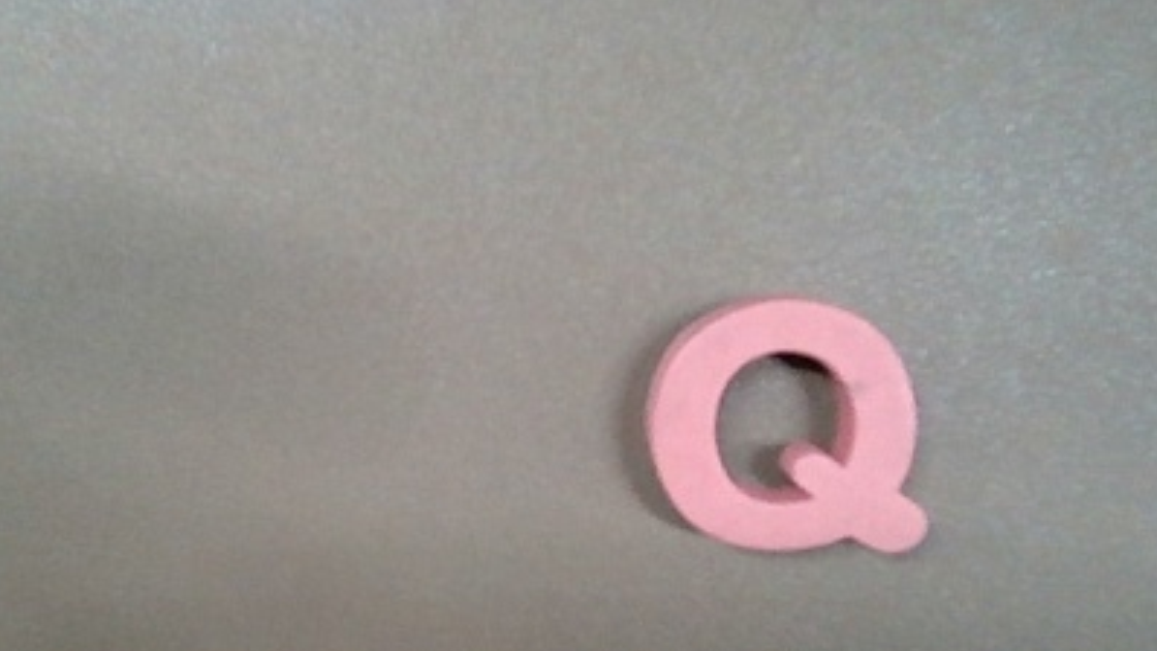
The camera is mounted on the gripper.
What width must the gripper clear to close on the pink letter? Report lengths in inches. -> 1.3
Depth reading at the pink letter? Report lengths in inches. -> 5.6
